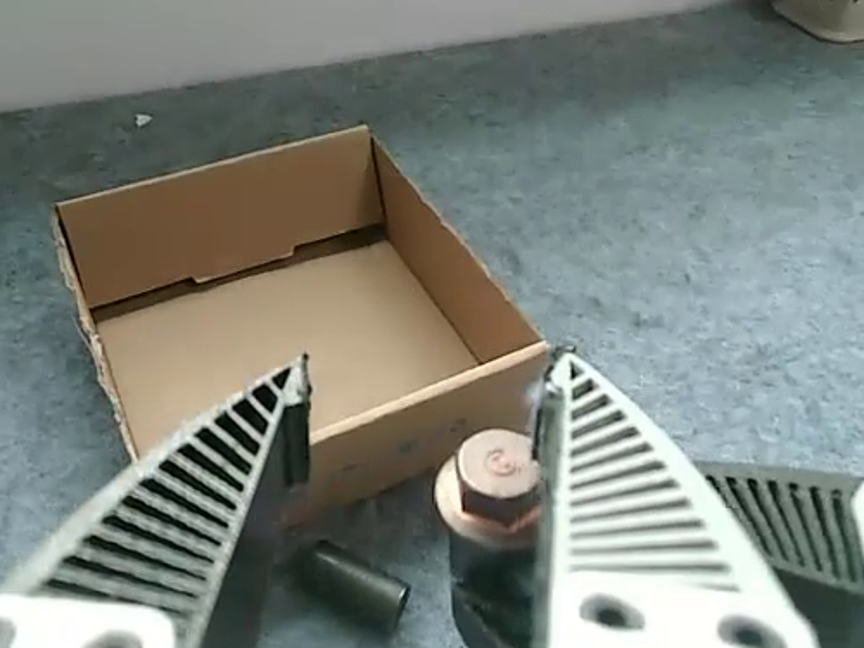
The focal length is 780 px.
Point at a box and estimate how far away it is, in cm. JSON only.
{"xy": [474, 389], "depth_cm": 27.8}
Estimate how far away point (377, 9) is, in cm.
51.5
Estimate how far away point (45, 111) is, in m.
0.469
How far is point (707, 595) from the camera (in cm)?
7.9
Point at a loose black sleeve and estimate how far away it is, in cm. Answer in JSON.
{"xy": [356, 583], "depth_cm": 25.8}
